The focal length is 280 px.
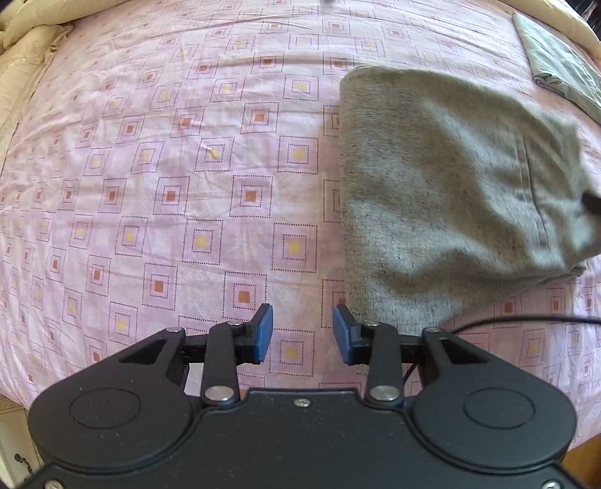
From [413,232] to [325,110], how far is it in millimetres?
144

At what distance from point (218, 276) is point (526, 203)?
0.916 feet

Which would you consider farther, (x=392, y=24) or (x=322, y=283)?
(x=392, y=24)

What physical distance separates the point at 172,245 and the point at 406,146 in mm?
213

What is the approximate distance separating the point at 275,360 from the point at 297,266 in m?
0.076

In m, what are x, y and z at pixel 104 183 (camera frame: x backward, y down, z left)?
(-0.240, -0.069, 0.213)

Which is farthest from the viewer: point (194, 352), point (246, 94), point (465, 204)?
point (246, 94)

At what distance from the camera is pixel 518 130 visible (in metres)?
0.206

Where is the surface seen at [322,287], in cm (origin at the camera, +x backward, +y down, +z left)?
(-21.4, 3.0, -1.5)

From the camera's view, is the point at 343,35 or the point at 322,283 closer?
the point at 322,283

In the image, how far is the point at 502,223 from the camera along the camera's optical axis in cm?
18.7

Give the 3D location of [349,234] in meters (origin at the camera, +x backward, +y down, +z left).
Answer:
(-0.185, -0.009, -0.031)

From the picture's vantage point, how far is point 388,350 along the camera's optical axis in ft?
0.277

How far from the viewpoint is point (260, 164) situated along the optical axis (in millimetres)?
235

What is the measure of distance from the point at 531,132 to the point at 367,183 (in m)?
0.213

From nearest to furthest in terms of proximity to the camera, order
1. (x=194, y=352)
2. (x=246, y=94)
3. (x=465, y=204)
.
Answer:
(x=194, y=352)
(x=465, y=204)
(x=246, y=94)

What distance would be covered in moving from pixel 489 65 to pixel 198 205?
423mm

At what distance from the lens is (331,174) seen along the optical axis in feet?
0.757

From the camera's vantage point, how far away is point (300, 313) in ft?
0.693

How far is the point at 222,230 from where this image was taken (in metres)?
0.225

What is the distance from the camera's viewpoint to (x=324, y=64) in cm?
25.8

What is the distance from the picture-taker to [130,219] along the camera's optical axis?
231 mm
